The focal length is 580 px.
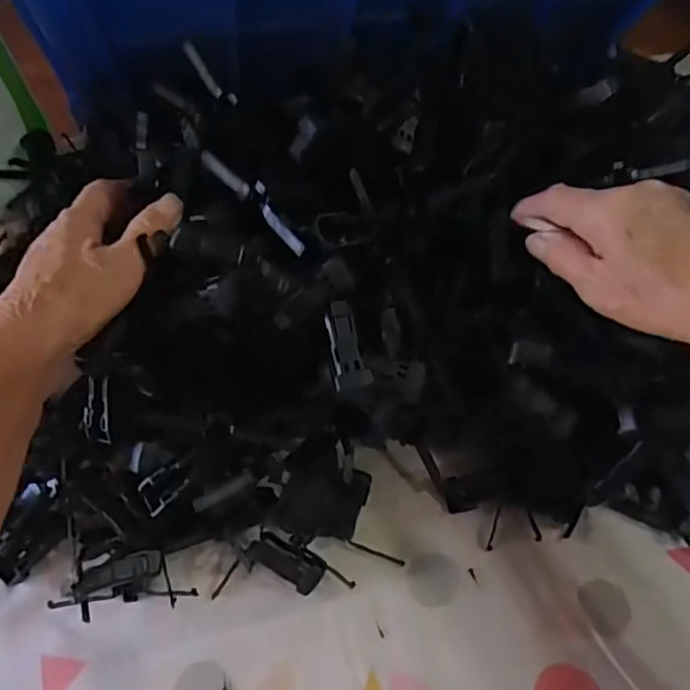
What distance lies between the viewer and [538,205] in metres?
0.334

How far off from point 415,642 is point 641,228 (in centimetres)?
25.9

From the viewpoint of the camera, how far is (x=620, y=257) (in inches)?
11.10

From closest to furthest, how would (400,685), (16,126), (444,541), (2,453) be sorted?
(2,453)
(400,685)
(444,541)
(16,126)

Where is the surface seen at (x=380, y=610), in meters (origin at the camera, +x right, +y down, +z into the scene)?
(0.021, 0.159, 0.351)

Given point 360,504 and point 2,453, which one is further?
point 360,504

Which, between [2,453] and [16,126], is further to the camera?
[16,126]

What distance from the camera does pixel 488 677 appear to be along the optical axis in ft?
1.099

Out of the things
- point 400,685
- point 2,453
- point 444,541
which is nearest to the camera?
point 2,453

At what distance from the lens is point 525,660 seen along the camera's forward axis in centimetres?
34.1

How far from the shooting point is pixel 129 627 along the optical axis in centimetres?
34.0

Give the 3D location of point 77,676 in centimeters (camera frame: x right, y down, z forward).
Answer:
(-14.8, 18.3, 32.3)

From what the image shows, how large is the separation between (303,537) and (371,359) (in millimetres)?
120

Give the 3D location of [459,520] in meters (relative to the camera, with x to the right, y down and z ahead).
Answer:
(0.074, 0.114, 0.380)

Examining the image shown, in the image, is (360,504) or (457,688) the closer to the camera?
(457,688)

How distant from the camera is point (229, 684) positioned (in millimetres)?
325

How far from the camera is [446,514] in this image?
38.2 cm

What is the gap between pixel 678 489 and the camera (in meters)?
0.382

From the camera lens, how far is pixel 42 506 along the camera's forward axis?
1.155 feet

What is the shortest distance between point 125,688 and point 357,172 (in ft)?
1.054

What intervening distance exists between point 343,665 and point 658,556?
21.2cm

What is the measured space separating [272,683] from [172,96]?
35.5 centimetres

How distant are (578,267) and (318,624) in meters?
0.251
